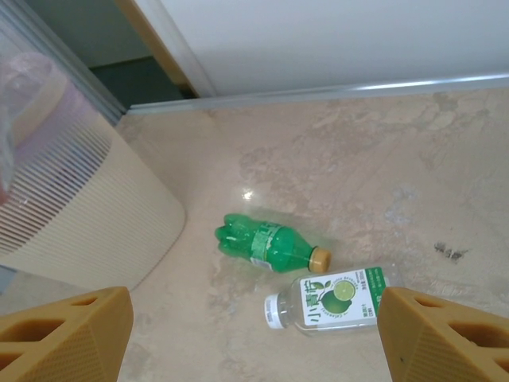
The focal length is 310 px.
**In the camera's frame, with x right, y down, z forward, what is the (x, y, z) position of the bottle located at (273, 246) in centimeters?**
(2.6, 7.1, 39.0)

